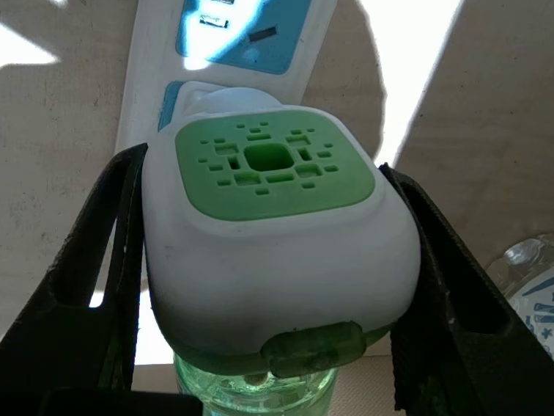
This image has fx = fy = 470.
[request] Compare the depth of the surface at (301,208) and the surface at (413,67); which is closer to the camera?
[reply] The surface at (301,208).
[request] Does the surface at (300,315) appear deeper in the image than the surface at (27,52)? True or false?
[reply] False.
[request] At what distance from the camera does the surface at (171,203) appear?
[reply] About 9.2 cm.
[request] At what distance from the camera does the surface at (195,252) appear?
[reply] About 8.6 cm.
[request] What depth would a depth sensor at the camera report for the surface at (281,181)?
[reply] About 9.7 cm.
